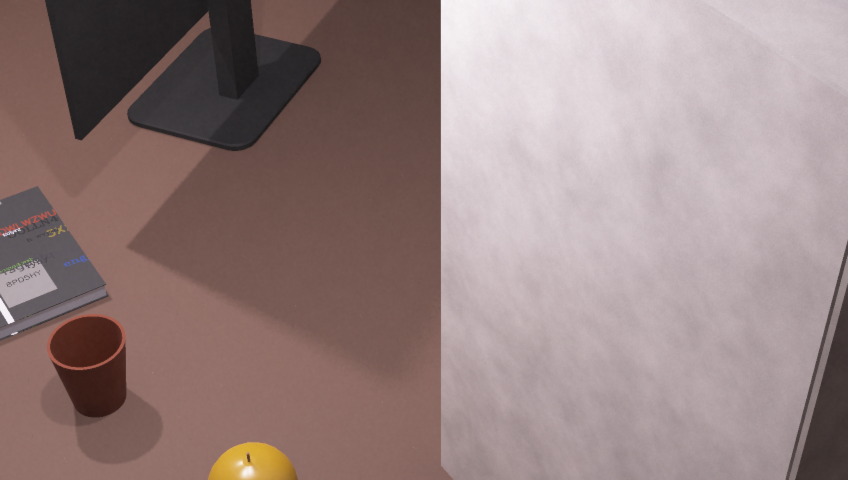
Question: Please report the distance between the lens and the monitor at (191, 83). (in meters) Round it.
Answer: 1.7

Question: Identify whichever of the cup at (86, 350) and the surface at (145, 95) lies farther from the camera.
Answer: surface at (145, 95)

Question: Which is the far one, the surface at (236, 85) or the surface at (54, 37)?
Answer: surface at (236, 85)

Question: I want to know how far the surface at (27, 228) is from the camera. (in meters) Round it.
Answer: 1.5

